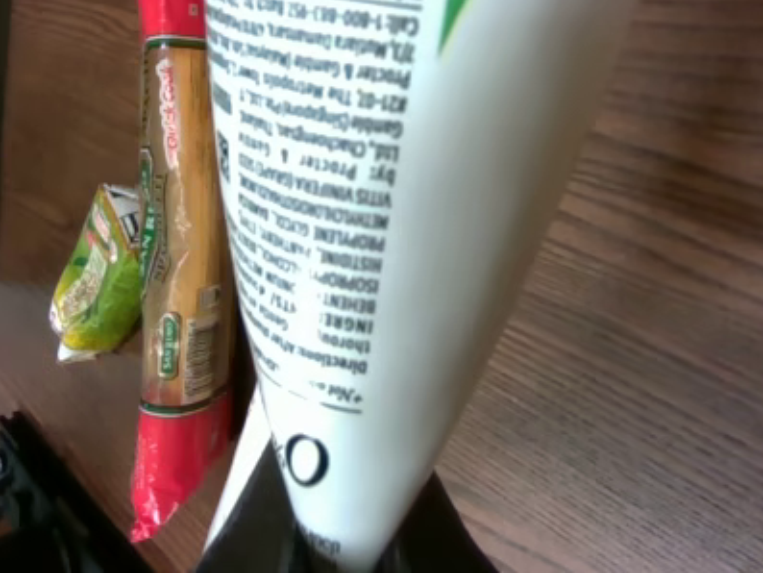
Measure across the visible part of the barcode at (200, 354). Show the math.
True size ≈ 4.0 cm
Edge pixels: (198, 399), (202, 320)
Apparent size = √((202 − 198)² + (399 − 320)²) = 79 px
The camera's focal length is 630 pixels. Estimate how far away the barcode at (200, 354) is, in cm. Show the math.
Depth = focal length × true size ÷ apparent size = 630 × 4.0 ÷ 79 = 31.9 cm
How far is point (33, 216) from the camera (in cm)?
52.5
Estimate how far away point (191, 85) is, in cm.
29.5
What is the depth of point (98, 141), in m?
0.447
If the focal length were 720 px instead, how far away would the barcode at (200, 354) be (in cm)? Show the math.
Depth = focal length × true size ÷ apparent size = 720 × 4.0 ÷ 79 = 36.5 cm
